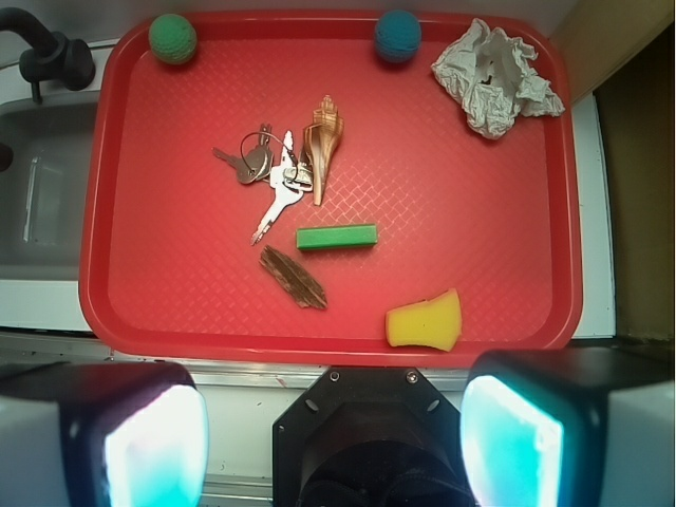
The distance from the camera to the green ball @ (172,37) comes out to 28.6 cm.
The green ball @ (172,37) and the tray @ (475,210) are 30.0 cm apart.
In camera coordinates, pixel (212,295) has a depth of 29.6 cm.
